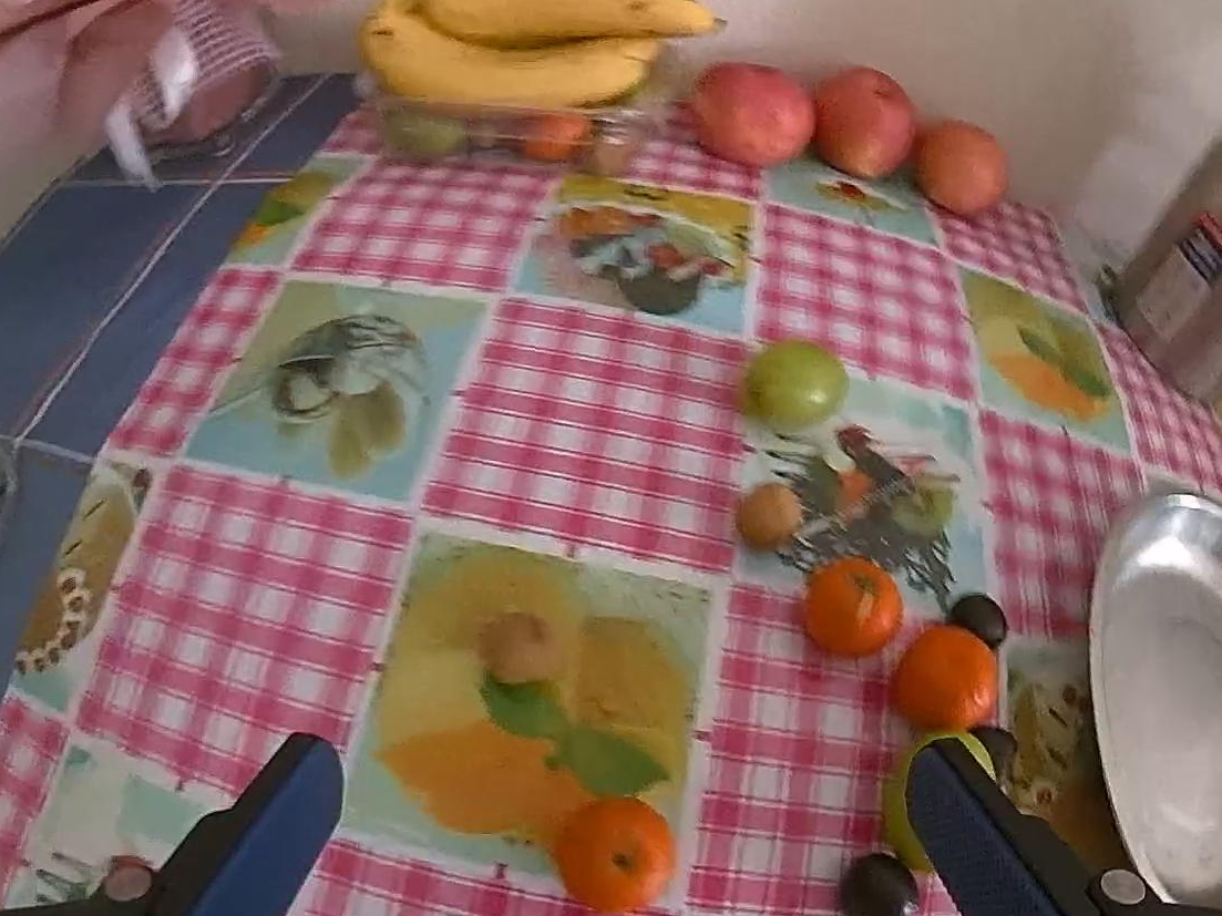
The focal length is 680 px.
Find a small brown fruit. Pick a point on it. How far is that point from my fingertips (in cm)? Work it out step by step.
Where the fingertips would meet: at (617, 717), depth: about 13.1 cm
Small brown fruit: at (769, 512), depth: about 25.6 cm
Ahead = object depth - fingertip depth = 25.6 - 13.1 = 12.5 cm
Right of the fingertips: about 5.8 cm
Down from the fingertips: about -4.5 cm
Straight-line distance = sqrt(ahead^2 + right^2 + down^2) = sqrt(12.5^2 + 5.8^2 + (-4.5)^2) = 14.5 cm
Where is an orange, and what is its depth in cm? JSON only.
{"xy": [947, 677], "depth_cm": 22.2}
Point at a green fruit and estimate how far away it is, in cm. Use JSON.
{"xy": [793, 387], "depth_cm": 27.1}
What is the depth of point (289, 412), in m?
0.279
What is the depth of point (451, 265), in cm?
32.3
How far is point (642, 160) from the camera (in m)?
0.385
